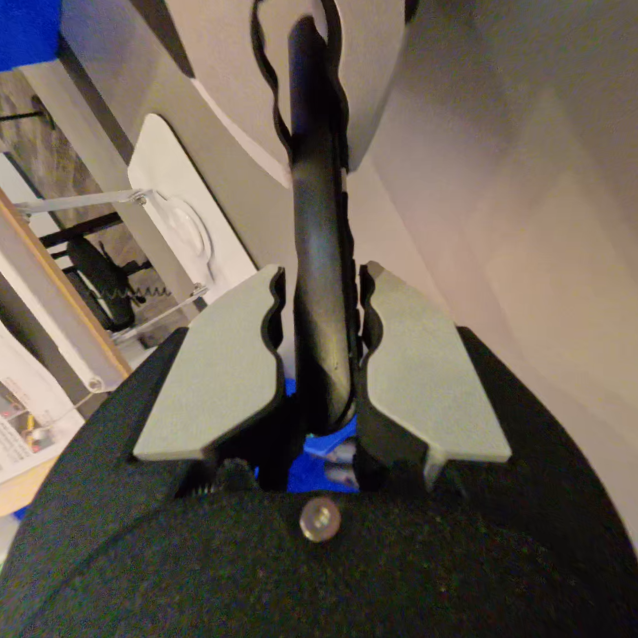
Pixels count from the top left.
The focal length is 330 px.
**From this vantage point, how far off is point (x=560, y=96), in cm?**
13.6 cm

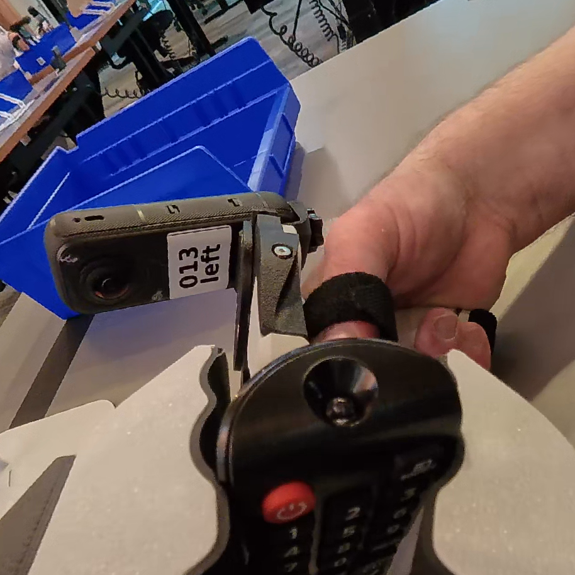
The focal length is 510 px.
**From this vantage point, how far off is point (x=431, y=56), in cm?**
57.6 cm

